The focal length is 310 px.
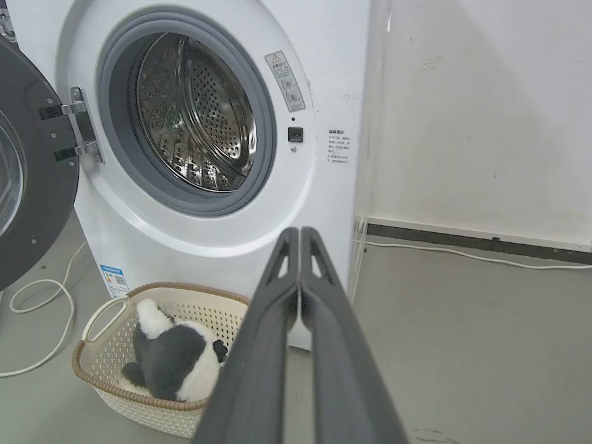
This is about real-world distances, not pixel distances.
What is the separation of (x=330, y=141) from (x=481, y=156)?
0.646 metres

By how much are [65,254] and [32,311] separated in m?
0.280

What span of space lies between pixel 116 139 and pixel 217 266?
11.90 inches

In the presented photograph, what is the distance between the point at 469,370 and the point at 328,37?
2.217ft

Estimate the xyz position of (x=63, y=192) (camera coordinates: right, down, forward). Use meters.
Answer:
(-0.426, -0.054, 0.557)

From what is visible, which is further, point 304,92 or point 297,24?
point 304,92

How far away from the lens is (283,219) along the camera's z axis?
20.78 inches

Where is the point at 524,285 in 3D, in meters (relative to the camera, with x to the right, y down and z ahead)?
(0.629, 0.174, 0.851)

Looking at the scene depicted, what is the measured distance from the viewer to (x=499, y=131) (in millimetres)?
821

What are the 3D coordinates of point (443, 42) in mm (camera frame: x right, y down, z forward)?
(369, -449, 764)

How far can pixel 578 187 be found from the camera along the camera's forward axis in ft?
2.706

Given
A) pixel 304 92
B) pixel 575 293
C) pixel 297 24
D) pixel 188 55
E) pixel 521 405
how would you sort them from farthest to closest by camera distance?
pixel 575 293
pixel 188 55
pixel 521 405
pixel 304 92
pixel 297 24

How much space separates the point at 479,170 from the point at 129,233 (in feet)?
3.015

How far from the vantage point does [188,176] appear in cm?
70.0

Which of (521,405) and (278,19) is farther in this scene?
(521,405)

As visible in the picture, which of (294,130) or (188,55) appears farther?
(188,55)

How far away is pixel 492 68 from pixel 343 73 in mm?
604

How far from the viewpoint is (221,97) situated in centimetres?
81.5

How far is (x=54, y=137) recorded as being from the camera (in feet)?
1.711

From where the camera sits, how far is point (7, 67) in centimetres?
43.9

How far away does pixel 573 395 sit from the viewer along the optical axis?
580 millimetres

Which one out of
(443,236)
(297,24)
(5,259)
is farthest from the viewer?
(443,236)

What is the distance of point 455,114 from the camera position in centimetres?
83.5
